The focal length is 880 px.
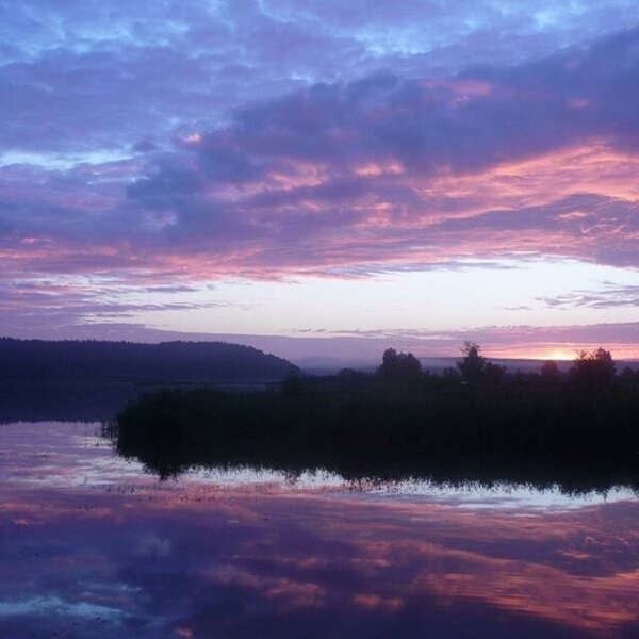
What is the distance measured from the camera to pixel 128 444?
1125 inches

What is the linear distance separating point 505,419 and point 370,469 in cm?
615

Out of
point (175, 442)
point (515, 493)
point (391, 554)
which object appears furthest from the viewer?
point (175, 442)

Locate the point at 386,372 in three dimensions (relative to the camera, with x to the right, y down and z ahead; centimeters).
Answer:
(392, 311, 5184)

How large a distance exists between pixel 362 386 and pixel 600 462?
1721cm

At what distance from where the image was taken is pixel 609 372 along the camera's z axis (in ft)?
140

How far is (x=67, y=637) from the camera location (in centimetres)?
823

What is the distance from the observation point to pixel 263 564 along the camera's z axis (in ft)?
37.0

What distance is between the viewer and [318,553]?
39.5ft

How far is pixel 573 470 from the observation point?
72.7 ft

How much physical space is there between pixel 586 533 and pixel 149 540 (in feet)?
21.8

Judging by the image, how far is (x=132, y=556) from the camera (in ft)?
38.2

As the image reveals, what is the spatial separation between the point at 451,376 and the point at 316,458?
1650 centimetres

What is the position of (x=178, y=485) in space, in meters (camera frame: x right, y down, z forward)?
(-3.07, 3.60, 19.14)

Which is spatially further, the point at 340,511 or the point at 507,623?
the point at 340,511

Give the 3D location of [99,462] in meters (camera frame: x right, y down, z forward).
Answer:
(-5.73, 3.73, 22.94)

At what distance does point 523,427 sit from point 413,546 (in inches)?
560

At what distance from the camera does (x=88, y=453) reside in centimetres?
2514

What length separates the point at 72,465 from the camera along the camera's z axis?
71.5 ft

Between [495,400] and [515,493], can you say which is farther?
[495,400]

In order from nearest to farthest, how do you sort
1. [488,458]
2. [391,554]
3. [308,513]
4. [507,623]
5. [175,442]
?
[507,623]
[391,554]
[308,513]
[488,458]
[175,442]

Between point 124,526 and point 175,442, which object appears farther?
point 175,442

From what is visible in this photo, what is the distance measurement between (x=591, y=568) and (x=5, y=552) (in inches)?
302
